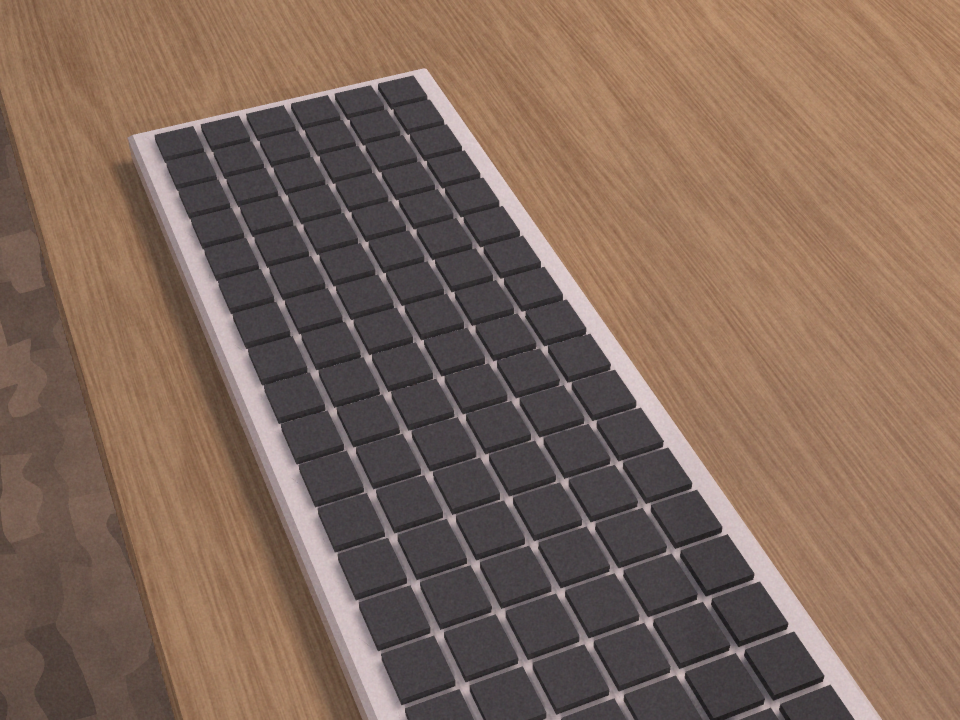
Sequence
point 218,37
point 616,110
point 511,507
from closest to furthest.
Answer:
point 511,507, point 616,110, point 218,37

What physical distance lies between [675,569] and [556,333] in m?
0.106

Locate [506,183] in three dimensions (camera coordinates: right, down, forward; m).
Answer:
(0.010, -0.069, 0.568)

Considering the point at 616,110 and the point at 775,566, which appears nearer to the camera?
the point at 775,566

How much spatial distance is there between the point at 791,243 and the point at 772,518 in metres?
0.139

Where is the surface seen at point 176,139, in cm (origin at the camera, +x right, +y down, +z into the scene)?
(-12.1, -8.8, 58.0)

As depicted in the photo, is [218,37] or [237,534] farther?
[218,37]

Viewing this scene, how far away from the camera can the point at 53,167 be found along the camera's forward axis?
1.950ft

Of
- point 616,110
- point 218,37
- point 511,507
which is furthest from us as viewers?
point 218,37

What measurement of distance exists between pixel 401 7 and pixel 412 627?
0.363m

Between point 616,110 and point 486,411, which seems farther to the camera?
point 616,110

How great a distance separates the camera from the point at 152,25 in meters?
0.671

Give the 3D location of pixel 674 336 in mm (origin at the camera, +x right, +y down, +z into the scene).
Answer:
(70, -8, 524)

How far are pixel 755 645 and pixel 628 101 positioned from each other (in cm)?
29.0

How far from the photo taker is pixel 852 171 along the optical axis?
59.4cm

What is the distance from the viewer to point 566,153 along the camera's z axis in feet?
1.976

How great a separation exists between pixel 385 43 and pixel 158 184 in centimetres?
14.8

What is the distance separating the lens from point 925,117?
621 mm

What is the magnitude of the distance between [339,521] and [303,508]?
0.014m

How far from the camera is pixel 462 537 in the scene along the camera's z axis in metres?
0.441

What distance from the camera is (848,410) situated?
49.8cm

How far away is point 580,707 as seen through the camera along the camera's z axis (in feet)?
1.308

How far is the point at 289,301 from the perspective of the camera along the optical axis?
51.2 cm
